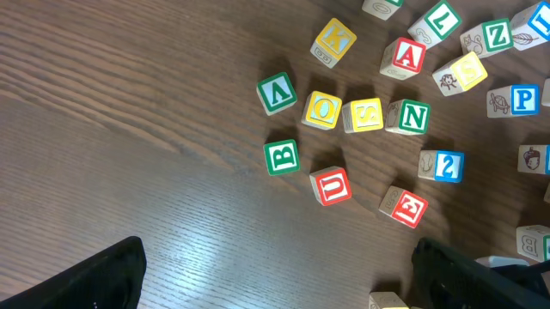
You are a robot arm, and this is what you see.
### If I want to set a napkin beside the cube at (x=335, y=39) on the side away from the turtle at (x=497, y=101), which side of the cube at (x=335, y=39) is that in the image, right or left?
left

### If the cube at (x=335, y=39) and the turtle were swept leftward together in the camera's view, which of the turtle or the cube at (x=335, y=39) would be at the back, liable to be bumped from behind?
the turtle

